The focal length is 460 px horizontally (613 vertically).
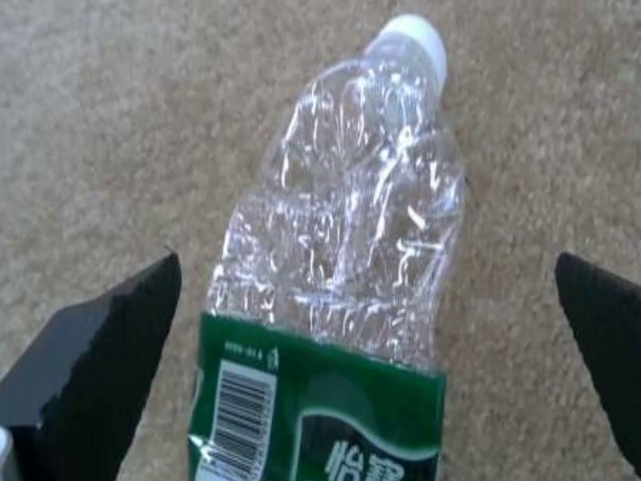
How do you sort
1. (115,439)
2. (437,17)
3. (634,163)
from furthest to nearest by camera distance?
(437,17)
(634,163)
(115,439)

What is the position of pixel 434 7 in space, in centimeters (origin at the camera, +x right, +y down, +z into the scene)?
(4.7, -7.2, 19.2)

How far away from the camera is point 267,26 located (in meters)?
0.21

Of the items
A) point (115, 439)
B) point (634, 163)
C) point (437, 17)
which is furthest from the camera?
point (437, 17)

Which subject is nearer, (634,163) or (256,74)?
(634,163)

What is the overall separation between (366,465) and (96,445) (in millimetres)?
56

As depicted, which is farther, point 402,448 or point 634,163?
point 634,163

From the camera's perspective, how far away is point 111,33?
0.774 ft

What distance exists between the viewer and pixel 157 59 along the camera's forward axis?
22.1 centimetres

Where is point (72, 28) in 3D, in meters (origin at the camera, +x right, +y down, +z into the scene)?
(-0.129, -0.083, 0.245)

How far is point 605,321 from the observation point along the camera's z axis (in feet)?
0.33

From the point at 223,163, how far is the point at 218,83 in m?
0.03

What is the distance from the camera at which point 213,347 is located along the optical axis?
0.12 meters

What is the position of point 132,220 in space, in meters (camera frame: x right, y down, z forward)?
(-0.078, -0.006, 0.194)

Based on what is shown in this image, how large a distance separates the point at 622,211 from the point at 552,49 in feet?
0.18

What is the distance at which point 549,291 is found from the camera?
0.471 feet

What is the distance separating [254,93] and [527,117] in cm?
11.0

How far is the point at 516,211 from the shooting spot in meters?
0.15

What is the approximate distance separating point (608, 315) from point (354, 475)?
2.48 inches

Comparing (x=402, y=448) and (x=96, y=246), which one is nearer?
(x=402, y=448)

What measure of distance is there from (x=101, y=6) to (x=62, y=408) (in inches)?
8.48

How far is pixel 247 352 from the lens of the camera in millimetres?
118

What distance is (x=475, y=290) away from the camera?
149 mm
